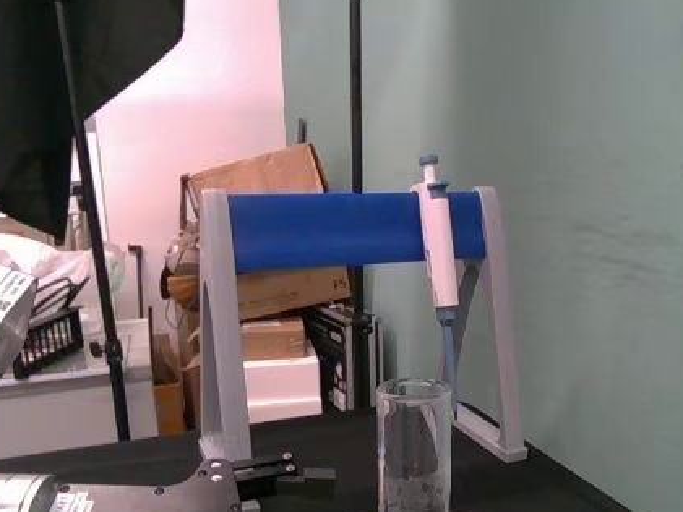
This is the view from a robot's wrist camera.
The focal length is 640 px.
Question: I'd like the distance from the camera to the surface at [521, 216]. Roughly is fine. Spell it out.
Answer: One hundred fourteen centimetres

Question: Give me the depth of the surface at [274, 42]. Roughly is fine. Spell it out.
Answer: Two hundred seventy centimetres

Question: How much farther from the camera is the surface at [532, 256] than the surface at [597, 67]? Roughly is fine. Spell it out.
Answer: Seventeen centimetres

Question: Please report the distance between the lens and the surface at [622, 352]. Roughly is fine. Spell it out.
Answer: Ninety-one centimetres

Question: I want to know how far the surface at [185, 279] is from the surface at [521, 216]. Roughly is fine. Spell it out.
Answer: One hundred thirty-one centimetres

Question: Which is the closer of the two, the surface at [73, 282] or the surface at [185, 279]?
Answer: The surface at [73, 282]

Question: Say how far the surface at [622, 352] is from the surface at [597, 67]. Roughly is fine. Spell it out.
Answer: Forty-two centimetres

